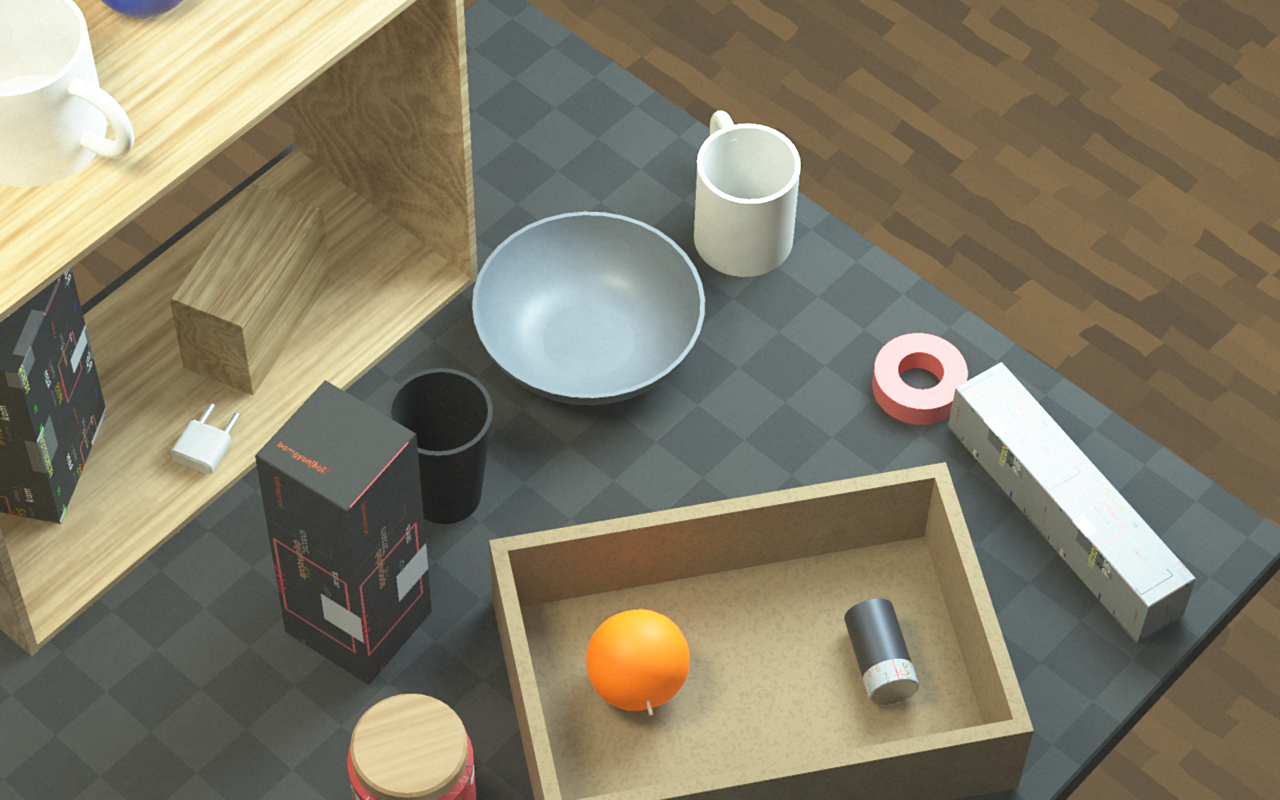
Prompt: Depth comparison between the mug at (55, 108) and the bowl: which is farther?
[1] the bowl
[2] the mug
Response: 1

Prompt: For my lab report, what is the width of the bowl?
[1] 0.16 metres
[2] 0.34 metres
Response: 1

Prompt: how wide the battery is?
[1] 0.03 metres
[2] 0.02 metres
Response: 1

